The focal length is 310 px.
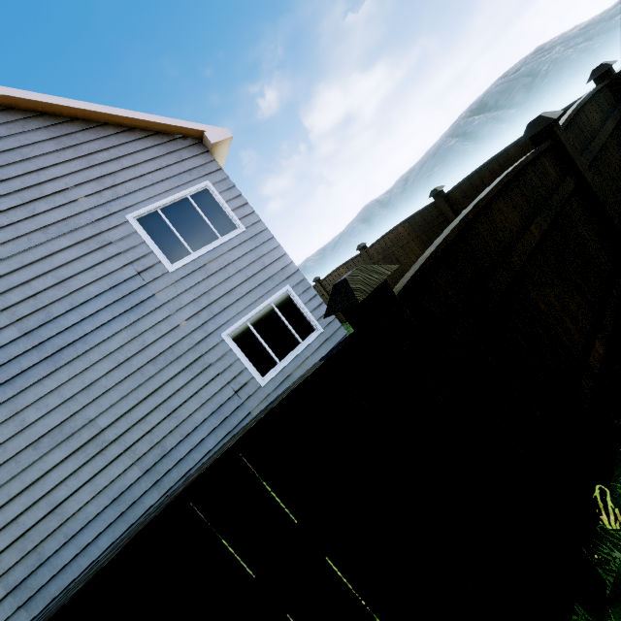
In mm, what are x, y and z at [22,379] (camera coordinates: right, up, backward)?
(-4539, -1094, -4898)

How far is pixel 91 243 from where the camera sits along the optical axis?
19.0 feet

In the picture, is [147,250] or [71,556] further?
[147,250]

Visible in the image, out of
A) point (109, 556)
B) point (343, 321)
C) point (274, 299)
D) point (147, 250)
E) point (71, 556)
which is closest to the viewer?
point (109, 556)

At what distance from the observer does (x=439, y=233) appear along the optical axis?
309 inches

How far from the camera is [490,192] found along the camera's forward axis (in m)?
2.30

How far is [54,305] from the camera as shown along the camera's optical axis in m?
5.32

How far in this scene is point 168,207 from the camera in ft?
21.8

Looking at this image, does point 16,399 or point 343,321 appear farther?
point 343,321

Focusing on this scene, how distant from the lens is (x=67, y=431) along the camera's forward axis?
4977 mm

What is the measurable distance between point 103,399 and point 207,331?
2.07 m

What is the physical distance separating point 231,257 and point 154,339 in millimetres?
2346

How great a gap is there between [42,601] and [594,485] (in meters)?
6.83

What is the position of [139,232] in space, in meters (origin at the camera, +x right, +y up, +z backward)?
(-3.42, 1.56, -6.20)

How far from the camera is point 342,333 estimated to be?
25.4 feet

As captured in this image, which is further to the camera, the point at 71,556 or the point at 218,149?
the point at 218,149

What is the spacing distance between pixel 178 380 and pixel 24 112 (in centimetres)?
581

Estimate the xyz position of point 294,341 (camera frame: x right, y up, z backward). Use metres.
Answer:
(-0.37, -0.71, -7.18)

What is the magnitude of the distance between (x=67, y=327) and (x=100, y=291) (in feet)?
2.61

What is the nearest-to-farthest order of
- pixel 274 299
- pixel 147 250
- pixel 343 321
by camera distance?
pixel 147 250, pixel 274 299, pixel 343 321

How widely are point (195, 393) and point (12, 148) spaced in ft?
18.1

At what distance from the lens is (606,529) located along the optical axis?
1.94m

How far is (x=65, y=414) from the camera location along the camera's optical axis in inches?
197
